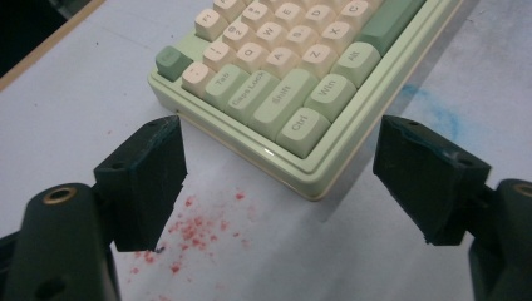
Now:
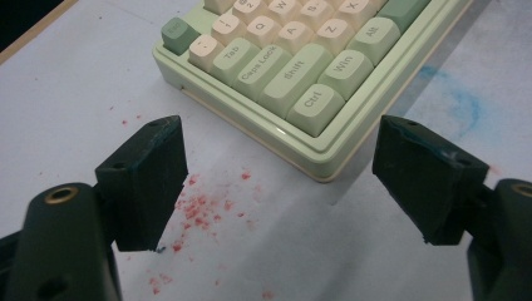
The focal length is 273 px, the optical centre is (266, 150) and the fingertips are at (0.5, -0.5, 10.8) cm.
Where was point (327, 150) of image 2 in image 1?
[314, 171]
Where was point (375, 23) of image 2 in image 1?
[356, 47]
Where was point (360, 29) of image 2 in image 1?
[343, 54]
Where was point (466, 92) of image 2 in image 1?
[445, 109]
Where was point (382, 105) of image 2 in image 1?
[366, 125]
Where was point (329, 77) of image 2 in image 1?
[314, 101]
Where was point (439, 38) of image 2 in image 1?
[419, 57]
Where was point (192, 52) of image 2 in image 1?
[185, 78]
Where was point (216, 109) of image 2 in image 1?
[210, 132]
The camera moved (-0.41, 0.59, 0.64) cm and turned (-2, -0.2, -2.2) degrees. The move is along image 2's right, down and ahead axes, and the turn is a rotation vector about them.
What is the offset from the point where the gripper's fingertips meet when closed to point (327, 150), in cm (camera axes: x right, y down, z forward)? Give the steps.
In image 1: (314, 171)
Lens distortion: small
Without the rotation = (314, 171) rotated by (2, 0.2, 2.2) degrees = (314, 163)
Disparity in x = 314 − 327 = -13 px
Pixels from centre = 314 − 266 = 48 px
Depth = (focal length × move right − pixels from centre × move ahead) ÷ disparity = (273 × (-0.41) − 48 × 0.64) ÷ (-13) = (-111.93 − 30.72) ÷ (-13) = -142.65 ÷ (-13) = 11.0 cm
Right of the camera = (x − centre x) × depth ÷ focal length = (327 − 266) × 11.0 ÷ 273 = 2.5 cm
Down from the camera = (y − centre y) × depth ÷ focal length = (150 − 150) × 11.0 ÷ 273 = 0.0 cm
Offset = (right, down, depth) − fingertips = (2.5, 0.0, 11.0) − (0.5, -0.5, 10.8) = (2.0, 0.5, 0.2) cm
Is that point where the fingertips would close? yes
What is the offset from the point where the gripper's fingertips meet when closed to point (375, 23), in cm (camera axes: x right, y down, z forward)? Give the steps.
In image 1: (356, 47)
Lens distortion: small, but there's too little parallax to triangulate reliably
Depth by eye ≈ 13.2 cm
Right of the camera = (x − centre x) × depth ÷ focal length = (375 − 266) × 13.2 ÷ 273 = 5.3 cm
Down from the camera = (y − centre y) × depth ÷ focal length = (23 − 150) × 13.2 ÷ 273 = -6.1 cm
Offset = (right, down, depth) − fingertips = (5.3, -6.1, 13.2) − (0.5, -0.5, 10.8) = (4.8, -5.6, 2.4) cm
Is that point where the fingertips would close? no
